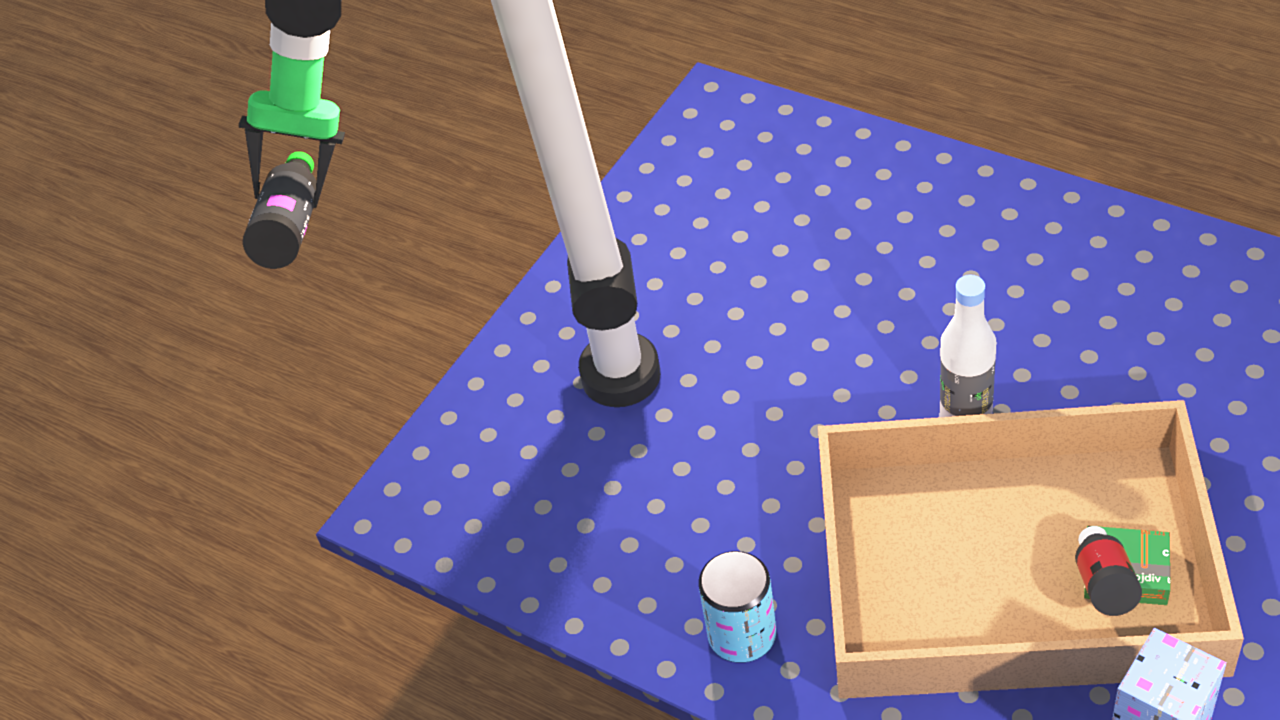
Q1. The spot at [1262, 213] to the bottle at [1107, 573], how far?
A1. 5.1 feet

Q2. Which one is less deep in the scene, the can at [737, 606] or the spot at [651, 225]?
A2. the can at [737, 606]

Q3. How far would I have to move to get from the can at [737, 606] to the spot at [651, 225] in a straight line?
A3. 2.2 feet

Q4. The bottle at [1107, 573] vs the spot at [332, 78]: is the first one nearer the camera? Yes or no?
A4. yes

Q5. how far is it the spot at [332, 78] to the spot at [1075, 623]
A5. 7.5 feet

